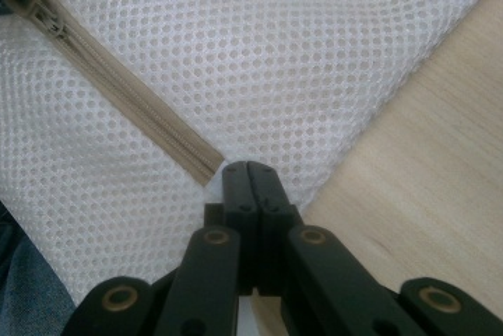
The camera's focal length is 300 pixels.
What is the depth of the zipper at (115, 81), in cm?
12.0
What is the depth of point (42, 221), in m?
0.120
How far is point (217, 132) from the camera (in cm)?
11.4
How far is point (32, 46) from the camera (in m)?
0.125
